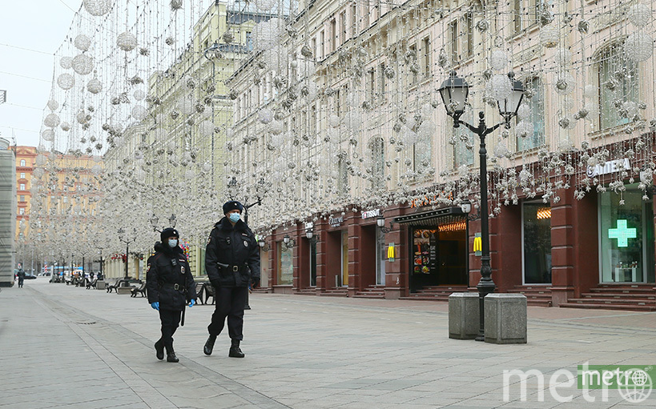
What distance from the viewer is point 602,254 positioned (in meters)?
25.6

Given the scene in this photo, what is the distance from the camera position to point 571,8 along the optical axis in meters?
24.9

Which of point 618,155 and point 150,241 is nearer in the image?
point 618,155

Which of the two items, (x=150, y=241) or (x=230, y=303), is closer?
(x=230, y=303)

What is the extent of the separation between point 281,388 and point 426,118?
1091 cm

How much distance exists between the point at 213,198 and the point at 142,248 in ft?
99.5

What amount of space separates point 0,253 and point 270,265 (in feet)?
93.1

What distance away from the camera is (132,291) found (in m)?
44.4

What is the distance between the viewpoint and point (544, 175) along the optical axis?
25.9 m

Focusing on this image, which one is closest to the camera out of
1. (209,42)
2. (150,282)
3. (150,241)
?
(150,282)

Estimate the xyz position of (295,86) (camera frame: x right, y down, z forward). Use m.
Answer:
(-0.54, -1.99, 13.81)

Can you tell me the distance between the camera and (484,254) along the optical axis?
1425 centimetres

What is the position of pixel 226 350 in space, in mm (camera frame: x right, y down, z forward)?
(-1593, 2284, 12791)

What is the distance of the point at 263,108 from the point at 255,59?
4.37 metres

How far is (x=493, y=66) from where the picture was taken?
14.8m

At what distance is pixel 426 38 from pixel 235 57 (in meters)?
14.5

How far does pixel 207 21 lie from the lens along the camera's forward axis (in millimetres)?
20106

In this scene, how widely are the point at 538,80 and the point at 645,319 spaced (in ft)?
27.3

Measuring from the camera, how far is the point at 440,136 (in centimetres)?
3102

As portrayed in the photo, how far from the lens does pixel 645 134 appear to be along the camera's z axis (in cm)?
2152

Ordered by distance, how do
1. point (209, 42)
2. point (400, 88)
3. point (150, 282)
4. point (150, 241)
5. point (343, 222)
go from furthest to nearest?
point (150, 241), point (343, 222), point (400, 88), point (209, 42), point (150, 282)

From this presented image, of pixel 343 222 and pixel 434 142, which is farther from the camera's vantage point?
pixel 343 222

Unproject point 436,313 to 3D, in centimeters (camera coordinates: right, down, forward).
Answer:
(336, 336, 2515)
